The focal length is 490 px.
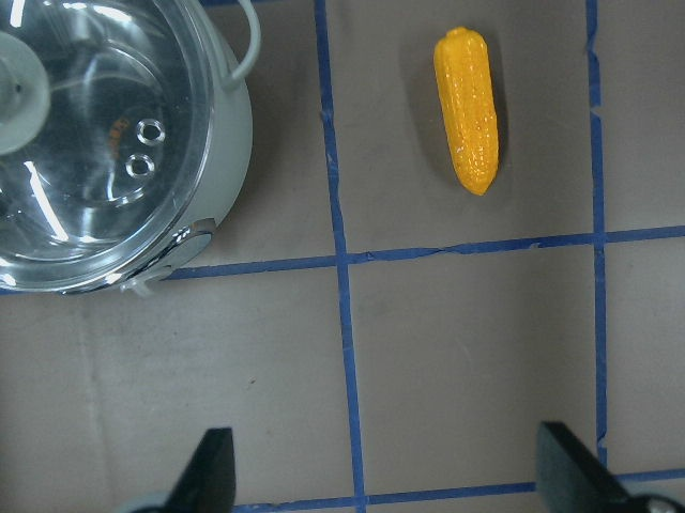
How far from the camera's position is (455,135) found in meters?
0.417

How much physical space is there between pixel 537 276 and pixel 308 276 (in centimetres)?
21.2

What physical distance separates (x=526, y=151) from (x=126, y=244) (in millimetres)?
339

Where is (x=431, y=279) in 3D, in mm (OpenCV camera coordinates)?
(77, 25, 459)

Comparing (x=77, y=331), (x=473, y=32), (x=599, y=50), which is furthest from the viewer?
(x=77, y=331)

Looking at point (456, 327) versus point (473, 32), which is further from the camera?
point (456, 327)

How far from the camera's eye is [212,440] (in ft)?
0.443

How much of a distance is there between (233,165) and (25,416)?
0.336 metres

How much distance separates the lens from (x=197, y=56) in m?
0.308

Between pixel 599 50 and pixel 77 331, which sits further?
pixel 77 331

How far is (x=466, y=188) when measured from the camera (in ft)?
1.470

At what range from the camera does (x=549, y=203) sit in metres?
0.451

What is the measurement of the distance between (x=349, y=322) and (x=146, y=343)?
19.3cm

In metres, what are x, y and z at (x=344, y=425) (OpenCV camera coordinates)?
(-0.005, 0.167, 0.476)

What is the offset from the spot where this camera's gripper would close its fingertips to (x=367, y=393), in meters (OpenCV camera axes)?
(0.007, 0.075, 0.313)

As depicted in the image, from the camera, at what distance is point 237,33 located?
1.416ft

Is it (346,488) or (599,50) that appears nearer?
(599,50)

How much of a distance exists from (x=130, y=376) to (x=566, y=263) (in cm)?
42.4

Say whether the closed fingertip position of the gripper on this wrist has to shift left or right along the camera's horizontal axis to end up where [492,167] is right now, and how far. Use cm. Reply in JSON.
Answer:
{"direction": "right", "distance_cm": 11.1}

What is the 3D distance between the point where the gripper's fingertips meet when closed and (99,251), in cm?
25.6

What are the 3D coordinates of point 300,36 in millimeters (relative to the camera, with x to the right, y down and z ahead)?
(-43, -189, 432)

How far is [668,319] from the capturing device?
1.521ft

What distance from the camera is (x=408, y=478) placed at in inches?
19.02

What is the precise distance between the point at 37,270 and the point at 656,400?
53.9 centimetres

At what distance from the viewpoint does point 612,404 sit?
474mm

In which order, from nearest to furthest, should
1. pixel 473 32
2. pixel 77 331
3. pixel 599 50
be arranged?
1. pixel 473 32
2. pixel 599 50
3. pixel 77 331

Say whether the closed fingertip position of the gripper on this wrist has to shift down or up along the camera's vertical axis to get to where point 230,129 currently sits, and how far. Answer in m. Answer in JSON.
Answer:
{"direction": "up", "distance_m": 0.145}
